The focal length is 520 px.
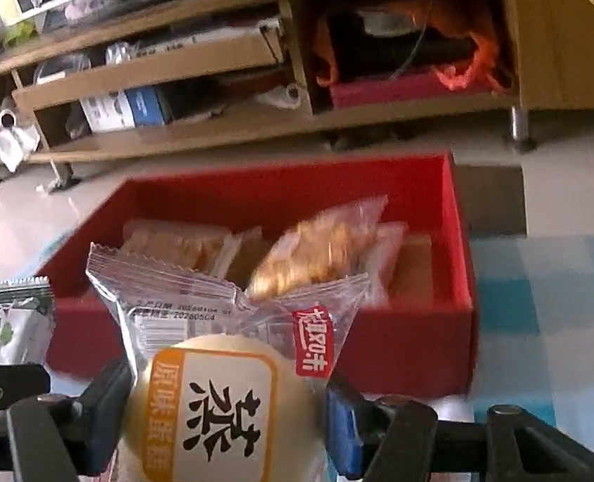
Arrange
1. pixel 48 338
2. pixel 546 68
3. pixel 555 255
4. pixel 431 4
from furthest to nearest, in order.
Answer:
1. pixel 431 4
2. pixel 546 68
3. pixel 555 255
4. pixel 48 338

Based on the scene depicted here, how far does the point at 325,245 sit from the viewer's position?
1.108ft

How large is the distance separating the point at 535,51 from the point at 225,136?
60.0 centimetres

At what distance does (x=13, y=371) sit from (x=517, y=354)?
0.27 meters

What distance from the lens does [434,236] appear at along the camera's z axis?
400mm

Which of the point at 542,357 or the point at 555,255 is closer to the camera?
the point at 542,357

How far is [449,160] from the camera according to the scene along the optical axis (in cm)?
36.6

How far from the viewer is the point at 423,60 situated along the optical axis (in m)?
0.89

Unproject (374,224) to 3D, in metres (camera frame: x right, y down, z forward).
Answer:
(0.053, -0.011, 0.355)

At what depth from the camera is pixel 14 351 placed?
197mm

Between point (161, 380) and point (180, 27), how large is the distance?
3.236 feet

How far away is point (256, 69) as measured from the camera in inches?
43.75

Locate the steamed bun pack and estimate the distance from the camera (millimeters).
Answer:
[221,421], 110 millimeters

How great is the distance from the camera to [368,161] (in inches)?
15.37

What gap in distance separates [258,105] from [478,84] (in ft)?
1.50

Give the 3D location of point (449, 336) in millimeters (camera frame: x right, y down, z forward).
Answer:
(74, 45, 240)

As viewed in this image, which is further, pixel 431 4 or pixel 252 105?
pixel 252 105

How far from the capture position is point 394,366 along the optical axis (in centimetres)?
25.7
